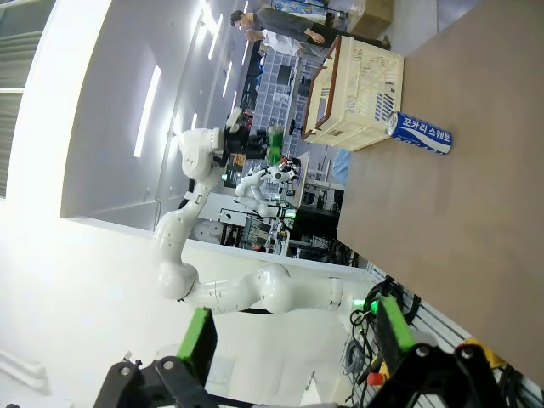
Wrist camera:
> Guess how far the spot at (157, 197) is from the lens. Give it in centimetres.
389.8
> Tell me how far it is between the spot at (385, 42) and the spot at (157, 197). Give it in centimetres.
364.4
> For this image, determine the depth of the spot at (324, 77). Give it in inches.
38.6
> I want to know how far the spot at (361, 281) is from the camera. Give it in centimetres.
101.0
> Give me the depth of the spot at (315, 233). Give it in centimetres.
298.2
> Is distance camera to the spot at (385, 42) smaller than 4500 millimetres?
yes
